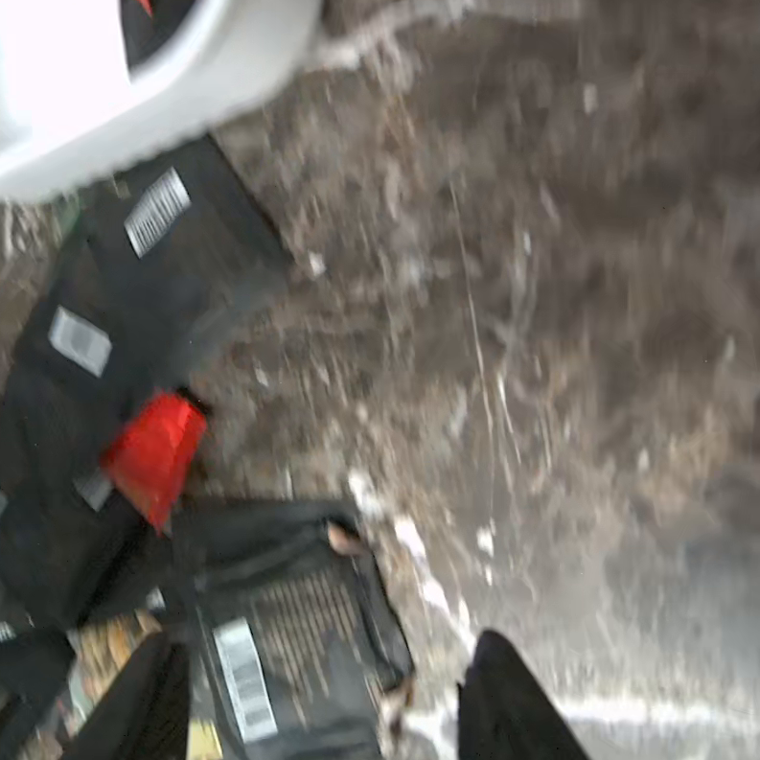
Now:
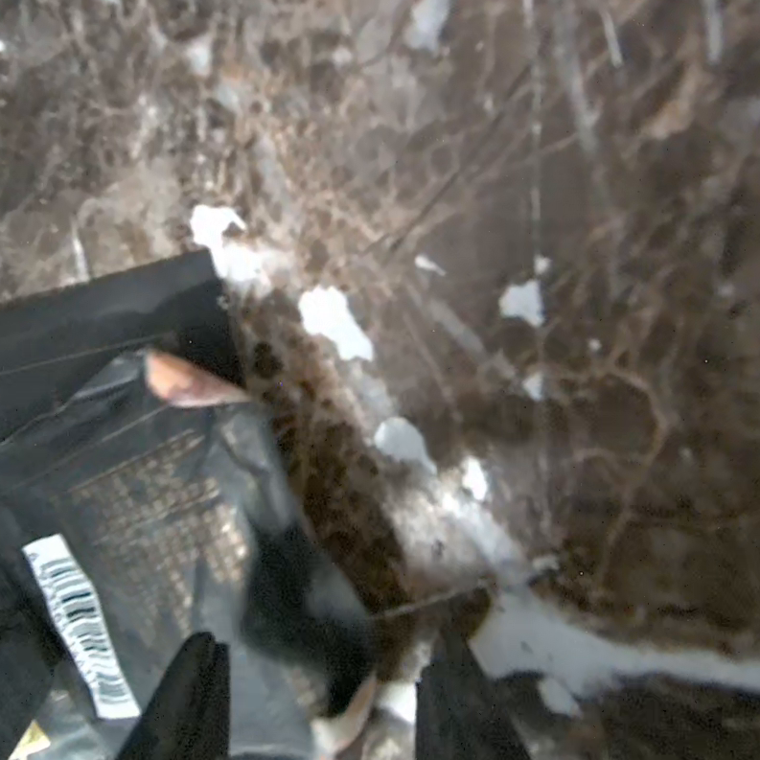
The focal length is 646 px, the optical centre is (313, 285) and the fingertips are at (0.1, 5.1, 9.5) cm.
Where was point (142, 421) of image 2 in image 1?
[311, 560]
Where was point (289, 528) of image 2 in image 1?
[379, 614]
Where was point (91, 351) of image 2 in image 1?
[297, 533]
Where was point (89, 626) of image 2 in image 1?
[249, 683]
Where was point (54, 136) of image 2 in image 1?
[285, 426]
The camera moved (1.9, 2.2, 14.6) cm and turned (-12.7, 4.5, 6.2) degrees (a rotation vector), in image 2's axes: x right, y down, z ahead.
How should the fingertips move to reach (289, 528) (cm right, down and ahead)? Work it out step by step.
In image 1: (379, 614)
Lens distortion: small, but non-square pixels can throw off triangulation
Depth ~ 9.6 cm
Right of the camera ~ -0.3 cm
Down from the camera ~ 3.4 cm
Offset = (right, down, depth) - fingertips = (-0.3, 3.4, 9.6) - (0.1, 5.1, 9.5) = (-0.4, -1.7, 0.1) cm
Between the fingers? maybe
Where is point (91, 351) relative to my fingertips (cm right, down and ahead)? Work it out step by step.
In image 1: (297, 533)
Lens distortion: small
Without the rotation = (297, 533) rotated by (12.7, -4.5, -6.2) degrees = (266, 383)
Parallax in x = 266 - 91 = 175 px
Pixels from centre = 266 - 313 = -47 px
Depth = (focal length * move right - pixels from centre * move ahead) / parallax = (646 * 1.9 - (-47) * 14.6) / 175 = (1227.4 - (-686.2)) / 175 = 1913.6 / 175 = 10.9 cm
Right of the camera = (x - centre x) * depth / focal length = (91 - 313) * 10.9 / 646 = -3.7 cm
Down from the camera = (y - centre y) * depth / focal length = (351 - 285) * 10.9 / 646 = 1.1 cm
Offset = (right, down, depth) - fingertips = (-3.7, 1.1, 10.9) - (0.1, 5.1, 9.5) = (-3.8, -4.0, 1.4) cm
Between the fingers? no
